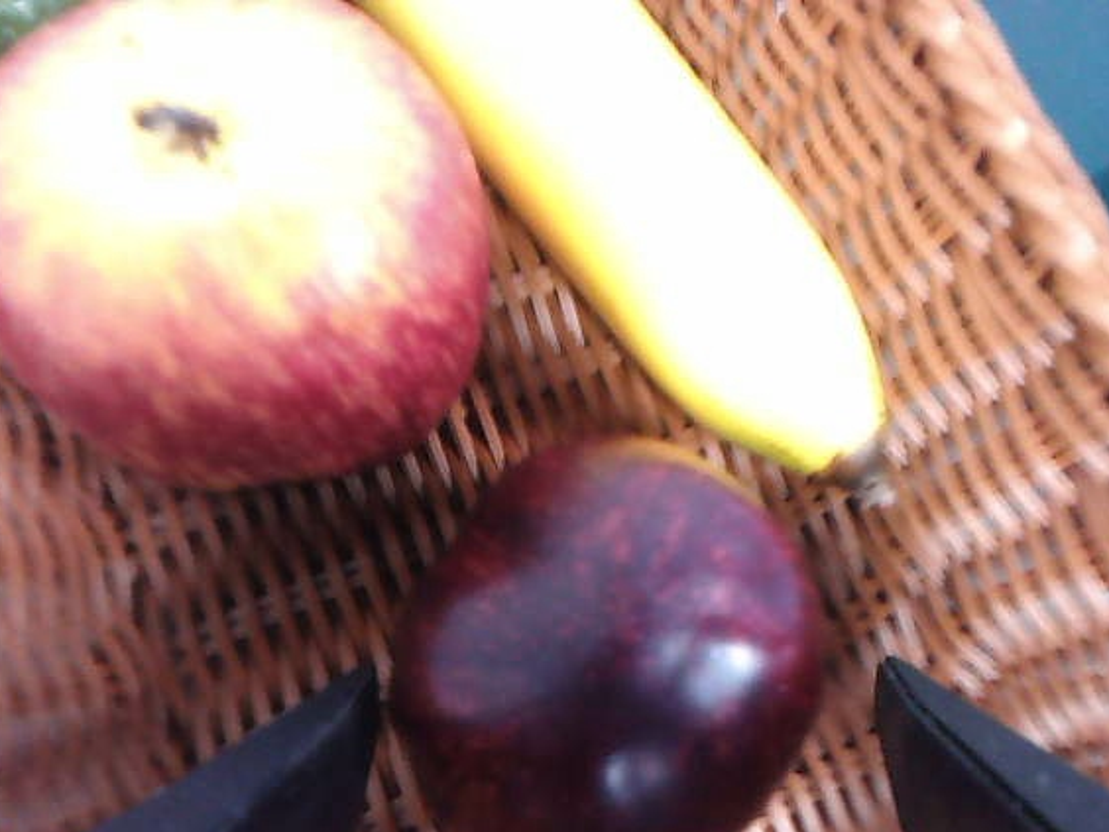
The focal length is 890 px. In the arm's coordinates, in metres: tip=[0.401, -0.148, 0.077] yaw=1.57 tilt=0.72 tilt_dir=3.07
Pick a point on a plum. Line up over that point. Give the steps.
Plum: at (612, 659)
Where the gripper would land: (637, 688)
Error right in the image ≈ -0.005 m
Error up in the image ≈ 0.000 m
Image right, in the arm's axes = (cos(yaw), sin(yaw)) = (cos(1.57), sin(1.57)) = (0.001, 1.000)
Image up, in the arm's axes = (-sin(yaw), cos(yaw)) = (-1.000, 0.001)
Move = error right · image right + error up · image up = -0.005 · (0.001, 1.000) + 0.000 · (-1.000, 0.001) = (0.000, -0.005) m
Goal = tip + move = (0.401, -0.148) + (0.000, -0.005) = (0.401, -0.153) m
Distance to move = √(0.000² + (-0.005)²) = 0.005 m
Lined up already (within 0.02 m)? 0.005 < 0.02, so yes
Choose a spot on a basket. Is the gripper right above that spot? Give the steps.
Basket: at (1049, 394)
Where the gripper would land: (637, 688)
Error right in the image ≈ 0.064 m
Error up in the image ≈ 0.044 m
Image right, in the arm's axes = (cos(yaw), sin(yaw)) = (cos(1.57), sin(1.57)) = (0.001, 1.000)
Image up, in the arm's axes = (-sin(yaw), cos(yaw)) = (-1.000, 0.001)
Move = error right · image right + error up · image up = 0.064 · (0.001, 1.000) + 0.044 · (-1.000, 0.001) = (-0.044, 0.064) m
Goal = tip + move = (0.401, -0.148) + (-0.044, 0.064) = (0.357, -0.084) m
Distance to move = √((-0.044)² + 0.064²) = 0.078 m
Lined up (within 0.02 m)? 0.078 ≥ 0.02, so no
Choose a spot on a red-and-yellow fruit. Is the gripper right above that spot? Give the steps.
Red-and-yellow fruit: at (225, 219)
Where the gripper would land: (637, 688)
Error right in the image ≈ -0.051 m
Error up in the image ≈ 0.050 m
Image right, in the arm's axes = (cos(yaw), sin(yaw)) = (cos(1.57), sin(1.57)) = (0.001, 1.000)
Image up, in the arm's axes = (-sin(yaw), cos(yaw)) = (-1.000, 0.001)
Move = error right · image right + error up · image up = -0.051 · (0.001, 1.000) + 0.050 · (-1.000, 0.001) = (-0.050, -0.051) m
Goal = tip + move = (0.401, -0.148) + (-0.050, -0.051) = (0.351, -0.199) m
Distance to move = √((-0.050)² + (-0.051)²) = 0.071 m
Lined up (within 0.02 m)? 0.071 ≥ 0.02, so no
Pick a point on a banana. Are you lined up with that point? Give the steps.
Banana: at (655, 219)
Where the gripper would land: (637, 688)
Error right in the image ≈ 0.003 m
Error up in the image ≈ 0.073 m
Image right, in the arm's axes = (cos(yaw), sin(yaw)) = (cos(1.57), sin(1.57)) = (0.001, 1.000)
Image up, in the arm's axes = (-sin(yaw), cos(yaw)) = (-1.000, 0.001)
Move = error right · image right + error up · image up = 0.003 · (0.001, 1.000) + 0.073 · (-1.000, 0.001) = (-0.073, 0.003) m
Goal = tip + move = (0.401, -0.148) + (-0.073, 0.003) = (0.328, -0.145) m
Distance to move = √((-0.073)² + 0.003²) = 0.073 m
Lined up (within 0.02 m)? 0.073 ≥ 0.02, so no
